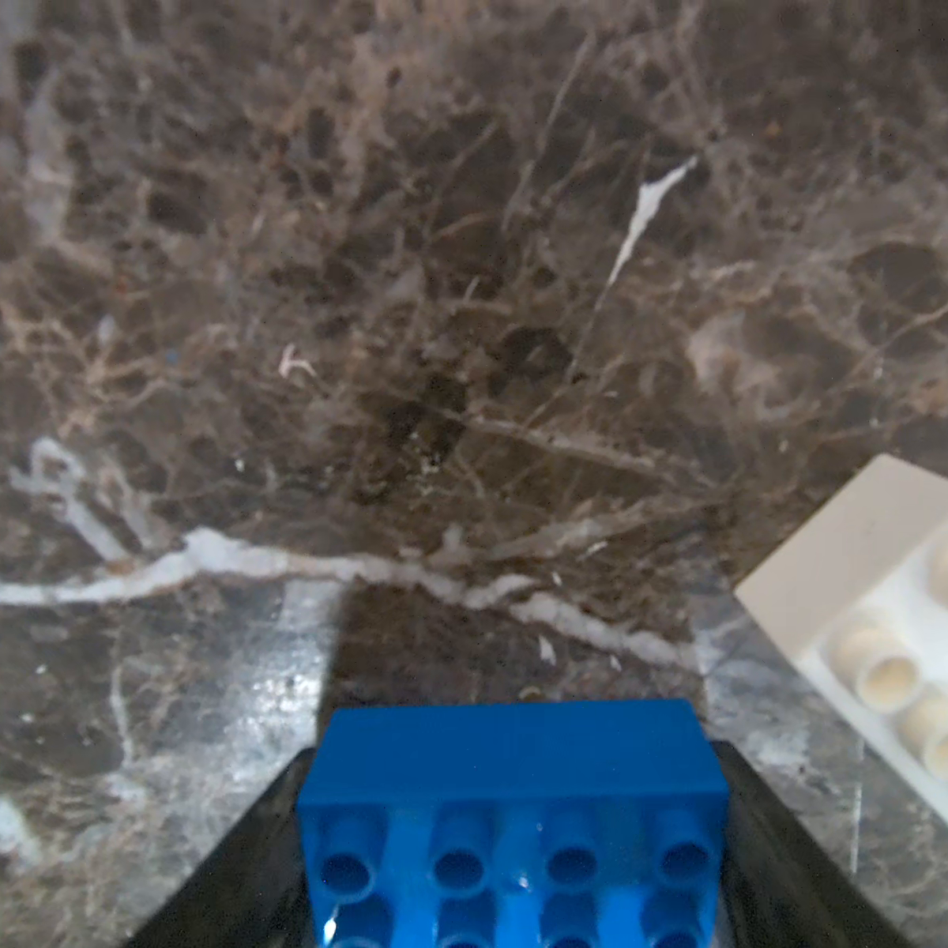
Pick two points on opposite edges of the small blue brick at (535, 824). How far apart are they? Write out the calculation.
Actual size ≈ 6.3 cm
Opposite edges: (299, 824), (724, 824)
Apparent size = 724 − 299 = 425 px
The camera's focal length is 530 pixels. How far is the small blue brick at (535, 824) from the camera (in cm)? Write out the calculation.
Distance from the camera = focal length × actual size ÷ apparent size = 530 × 6.3 ÷ 425 = 7.9 cm
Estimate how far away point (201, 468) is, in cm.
8.3
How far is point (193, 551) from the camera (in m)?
0.087
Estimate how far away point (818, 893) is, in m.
0.064
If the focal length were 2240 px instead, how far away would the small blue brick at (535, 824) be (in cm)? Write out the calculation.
Distance from the camera = focal length × actual size ÷ apparent size = 2240 × 6.3 ÷ 425 = 33.2 cm
